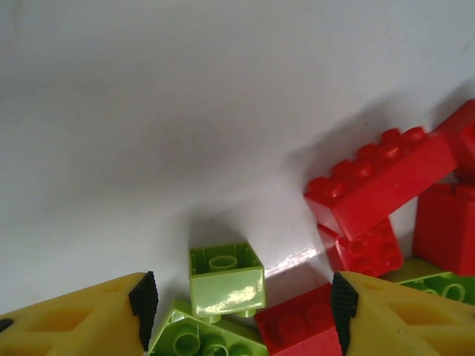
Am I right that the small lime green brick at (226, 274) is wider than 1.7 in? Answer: no
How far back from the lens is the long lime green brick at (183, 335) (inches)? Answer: 5.6 in
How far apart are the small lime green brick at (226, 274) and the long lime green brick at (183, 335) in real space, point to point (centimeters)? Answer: 4.8 cm
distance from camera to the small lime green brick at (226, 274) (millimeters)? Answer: 121 mm
